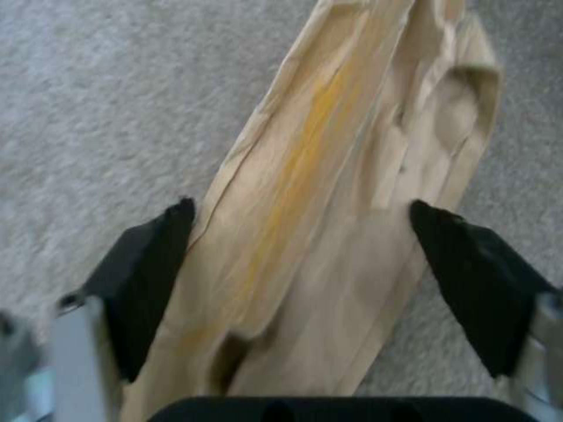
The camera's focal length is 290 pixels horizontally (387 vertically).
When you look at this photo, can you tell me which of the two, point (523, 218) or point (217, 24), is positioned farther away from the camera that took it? Point (217, 24).
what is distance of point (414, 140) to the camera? 0.155 metres.
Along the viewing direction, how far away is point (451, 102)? 0.163 metres.
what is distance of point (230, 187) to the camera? 0.150 metres.
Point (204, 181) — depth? 0.155 metres.
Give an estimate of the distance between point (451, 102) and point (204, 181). 0.145 metres.
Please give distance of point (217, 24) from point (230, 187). 0.087 metres.
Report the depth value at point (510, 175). 0.155 metres.
